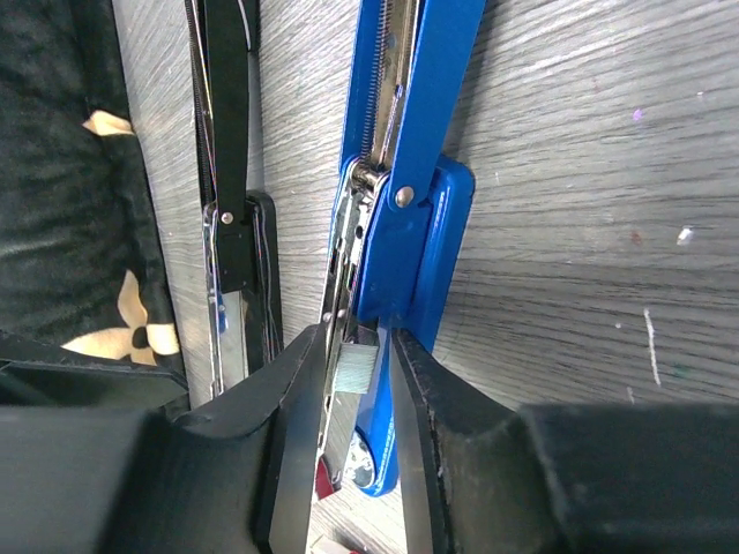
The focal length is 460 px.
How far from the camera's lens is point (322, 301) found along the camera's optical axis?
0.149 m

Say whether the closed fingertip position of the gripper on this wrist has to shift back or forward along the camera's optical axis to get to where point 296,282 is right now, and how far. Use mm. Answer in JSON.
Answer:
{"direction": "forward", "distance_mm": 85}

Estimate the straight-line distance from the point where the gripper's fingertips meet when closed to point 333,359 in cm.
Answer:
1.1

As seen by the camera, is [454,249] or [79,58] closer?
[454,249]

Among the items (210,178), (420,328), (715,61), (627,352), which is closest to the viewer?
(715,61)

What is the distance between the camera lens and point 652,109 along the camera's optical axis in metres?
0.088

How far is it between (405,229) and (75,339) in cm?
44.8

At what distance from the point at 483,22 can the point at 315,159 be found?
0.096m

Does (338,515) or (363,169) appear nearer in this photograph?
(363,169)

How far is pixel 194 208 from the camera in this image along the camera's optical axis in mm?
356

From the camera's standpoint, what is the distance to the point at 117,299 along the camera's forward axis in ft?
1.561

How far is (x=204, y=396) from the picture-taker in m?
0.457

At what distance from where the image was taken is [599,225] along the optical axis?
0.101 meters

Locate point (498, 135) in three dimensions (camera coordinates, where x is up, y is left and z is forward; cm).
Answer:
(3.8, -3.5, 11.8)

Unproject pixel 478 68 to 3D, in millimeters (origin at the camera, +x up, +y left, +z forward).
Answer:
(57, -31, 119)

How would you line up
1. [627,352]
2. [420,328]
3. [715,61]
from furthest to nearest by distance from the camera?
[420,328] > [627,352] > [715,61]

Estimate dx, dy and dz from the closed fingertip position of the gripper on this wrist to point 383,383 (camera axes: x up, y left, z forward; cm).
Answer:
(-1.8, -1.0, 1.2)

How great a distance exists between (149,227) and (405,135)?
43.7 cm

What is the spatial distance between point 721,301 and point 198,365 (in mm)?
445

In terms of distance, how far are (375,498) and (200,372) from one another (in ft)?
0.968

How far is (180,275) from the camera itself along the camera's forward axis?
17.33 inches

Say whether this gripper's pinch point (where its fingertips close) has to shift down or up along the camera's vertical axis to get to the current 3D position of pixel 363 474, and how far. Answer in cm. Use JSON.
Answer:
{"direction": "down", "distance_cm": 6.3}

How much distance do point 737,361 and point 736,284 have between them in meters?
0.015

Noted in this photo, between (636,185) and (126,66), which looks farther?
(126,66)

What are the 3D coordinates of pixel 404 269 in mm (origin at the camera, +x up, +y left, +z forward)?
(4, -12, 136)

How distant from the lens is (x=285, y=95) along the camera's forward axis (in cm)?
20.5

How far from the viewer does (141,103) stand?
1.427 feet
